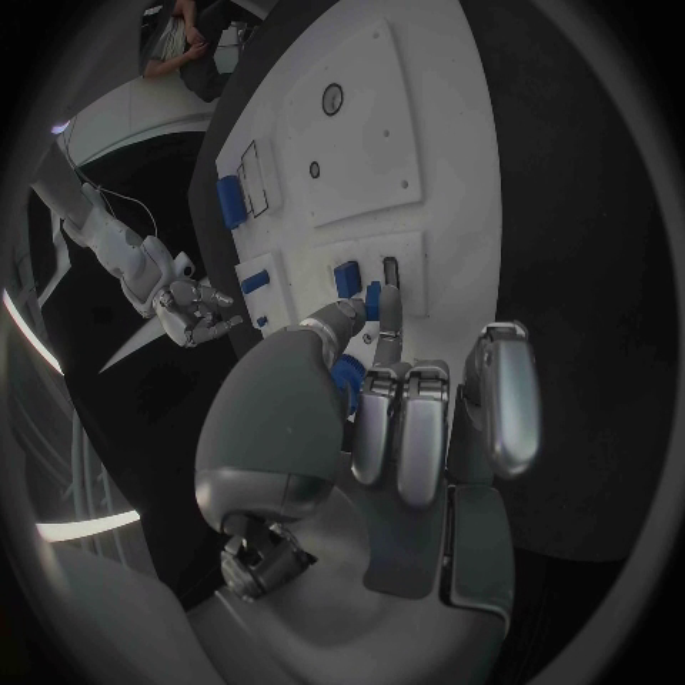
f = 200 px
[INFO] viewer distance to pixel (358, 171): 4.5 inches
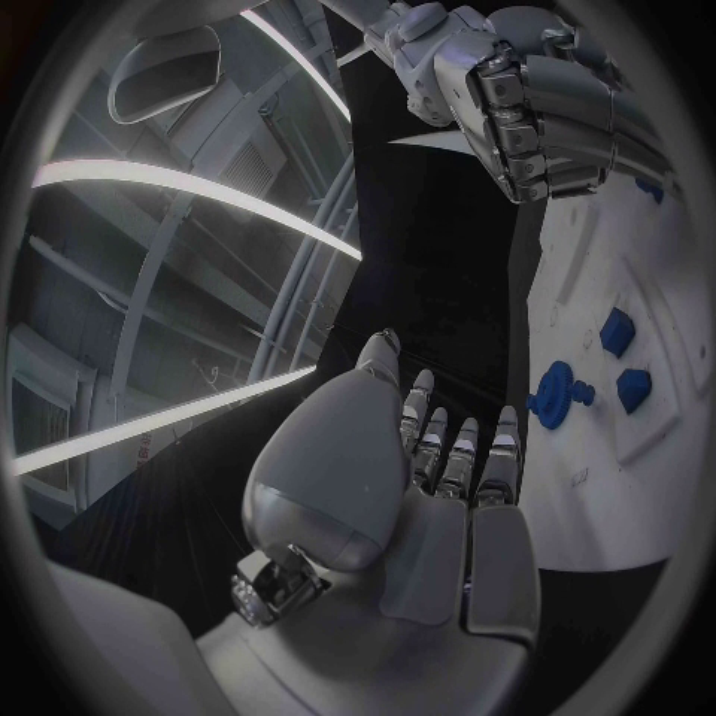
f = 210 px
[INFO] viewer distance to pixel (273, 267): 87.0 inches
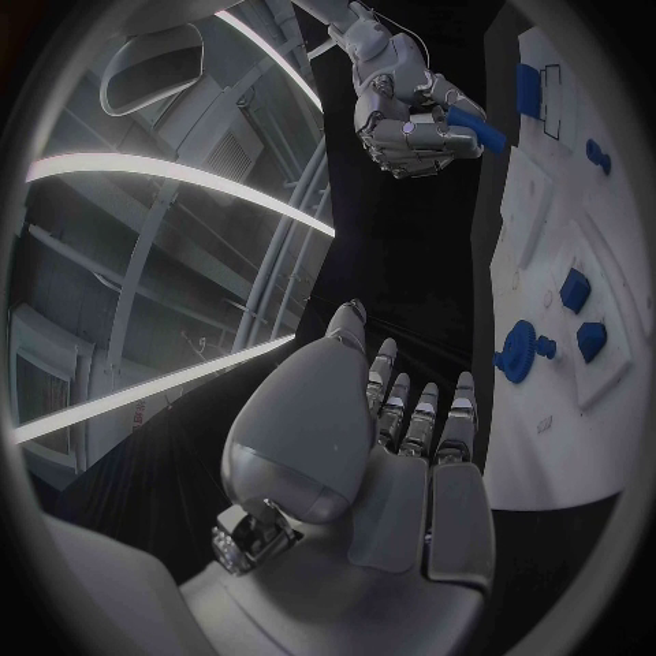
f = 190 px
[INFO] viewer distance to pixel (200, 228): 64.5 inches
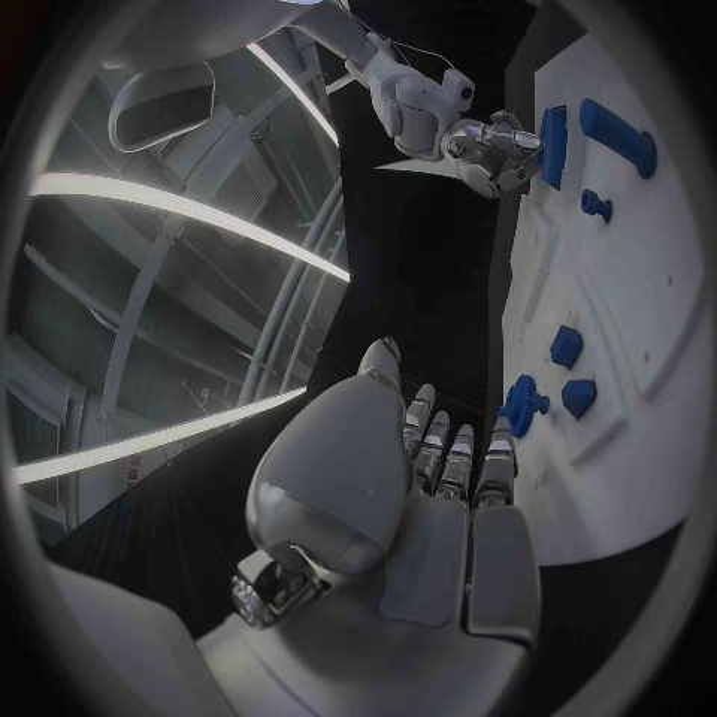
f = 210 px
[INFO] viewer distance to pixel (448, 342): 50.3 inches
